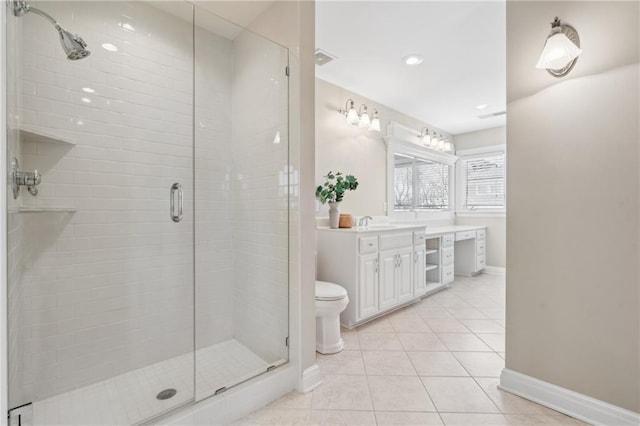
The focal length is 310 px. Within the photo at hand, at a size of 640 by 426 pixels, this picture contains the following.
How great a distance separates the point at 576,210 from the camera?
157 cm

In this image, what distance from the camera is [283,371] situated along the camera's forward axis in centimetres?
182

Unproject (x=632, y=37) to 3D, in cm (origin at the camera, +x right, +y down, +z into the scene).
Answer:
(141, -79, 140)

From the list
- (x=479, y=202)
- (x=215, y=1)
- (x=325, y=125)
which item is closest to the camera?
(x=215, y=1)

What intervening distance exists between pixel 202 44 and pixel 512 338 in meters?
2.85

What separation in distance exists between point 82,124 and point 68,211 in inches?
20.4

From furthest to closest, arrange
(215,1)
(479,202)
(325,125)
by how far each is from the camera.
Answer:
(479,202) > (325,125) > (215,1)

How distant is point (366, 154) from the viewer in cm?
379

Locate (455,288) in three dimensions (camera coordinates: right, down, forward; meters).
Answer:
(1.84, 1.03, 4.19)

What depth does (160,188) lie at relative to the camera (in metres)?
2.13

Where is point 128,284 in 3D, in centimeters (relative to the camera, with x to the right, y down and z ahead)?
(-125, 47, 202)

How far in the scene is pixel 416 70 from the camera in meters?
3.12

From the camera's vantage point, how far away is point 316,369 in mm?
1913

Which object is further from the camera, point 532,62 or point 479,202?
point 479,202

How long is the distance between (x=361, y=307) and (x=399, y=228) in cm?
91

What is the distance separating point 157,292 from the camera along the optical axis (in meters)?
2.14

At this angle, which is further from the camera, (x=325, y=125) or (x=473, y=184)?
(x=473, y=184)

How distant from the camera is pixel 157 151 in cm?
213

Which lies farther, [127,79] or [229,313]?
[229,313]

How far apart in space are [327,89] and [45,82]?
2.36 m

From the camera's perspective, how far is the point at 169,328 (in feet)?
7.13

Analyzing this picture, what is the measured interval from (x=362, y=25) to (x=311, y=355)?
240cm

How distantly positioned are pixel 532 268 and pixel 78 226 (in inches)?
104
